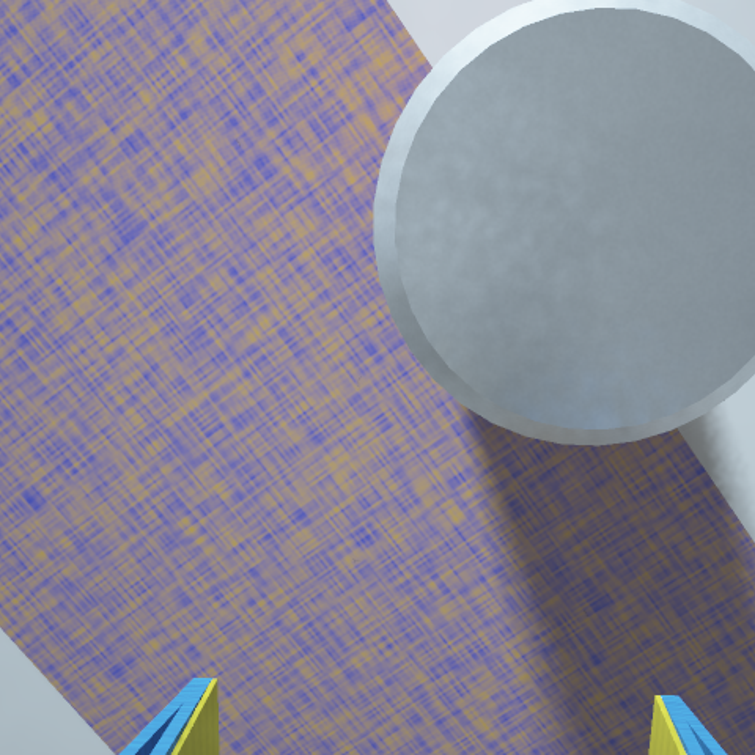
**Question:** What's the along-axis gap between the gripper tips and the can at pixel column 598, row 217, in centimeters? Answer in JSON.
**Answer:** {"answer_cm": 2}

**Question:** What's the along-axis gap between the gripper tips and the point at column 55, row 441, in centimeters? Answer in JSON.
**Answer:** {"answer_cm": 14}

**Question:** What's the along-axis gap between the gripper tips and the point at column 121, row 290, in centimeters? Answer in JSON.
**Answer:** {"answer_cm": 14}

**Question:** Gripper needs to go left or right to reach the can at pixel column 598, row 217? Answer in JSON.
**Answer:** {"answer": "right"}

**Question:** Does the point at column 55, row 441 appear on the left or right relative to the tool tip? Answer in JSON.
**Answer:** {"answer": "left"}

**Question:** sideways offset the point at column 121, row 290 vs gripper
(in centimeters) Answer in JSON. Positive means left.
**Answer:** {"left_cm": 10}

